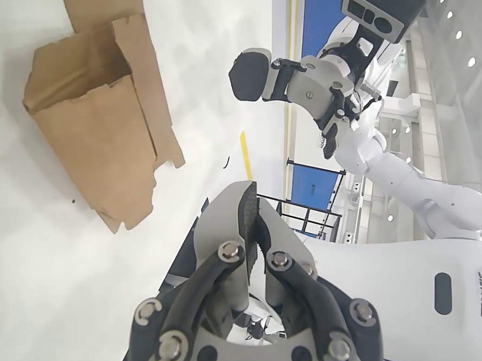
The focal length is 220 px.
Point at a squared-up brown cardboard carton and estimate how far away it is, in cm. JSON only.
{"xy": [95, 96], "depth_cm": 14.5}
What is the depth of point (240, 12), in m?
0.373
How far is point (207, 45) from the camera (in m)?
0.313
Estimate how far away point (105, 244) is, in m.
0.231
